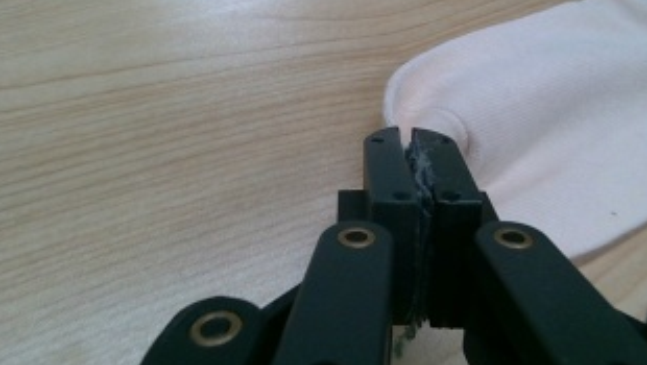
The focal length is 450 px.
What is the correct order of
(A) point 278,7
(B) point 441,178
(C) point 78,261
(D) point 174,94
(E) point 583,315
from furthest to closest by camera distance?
(A) point 278,7 > (D) point 174,94 > (C) point 78,261 > (B) point 441,178 > (E) point 583,315

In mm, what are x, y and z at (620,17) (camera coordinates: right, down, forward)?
(116, -64, 164)

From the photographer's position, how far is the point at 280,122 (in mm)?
128

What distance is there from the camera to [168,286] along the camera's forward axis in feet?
0.34

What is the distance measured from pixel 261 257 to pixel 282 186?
2.0cm

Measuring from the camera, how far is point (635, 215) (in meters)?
0.11

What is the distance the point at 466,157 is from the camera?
0.380ft

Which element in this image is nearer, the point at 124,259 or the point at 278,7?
the point at 124,259

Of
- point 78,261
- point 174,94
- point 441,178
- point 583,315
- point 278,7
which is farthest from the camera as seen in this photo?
point 278,7

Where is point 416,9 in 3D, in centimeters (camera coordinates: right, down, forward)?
(3.4, -6.2, 15.8)

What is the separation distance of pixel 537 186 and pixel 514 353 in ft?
0.21

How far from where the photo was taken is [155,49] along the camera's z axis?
13.6 cm

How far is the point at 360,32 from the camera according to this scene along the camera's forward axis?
148mm

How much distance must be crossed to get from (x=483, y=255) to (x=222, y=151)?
3.00 inches

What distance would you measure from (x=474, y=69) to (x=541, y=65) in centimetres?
2.3

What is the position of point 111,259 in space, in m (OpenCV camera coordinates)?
(-0.047, 0.017, 0.105)

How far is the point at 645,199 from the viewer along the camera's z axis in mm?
117

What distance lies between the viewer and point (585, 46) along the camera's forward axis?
0.15 metres

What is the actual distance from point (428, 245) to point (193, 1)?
114mm

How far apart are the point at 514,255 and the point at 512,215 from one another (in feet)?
0.15

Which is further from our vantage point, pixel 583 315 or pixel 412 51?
pixel 412 51

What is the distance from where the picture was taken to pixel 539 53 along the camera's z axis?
0.464ft
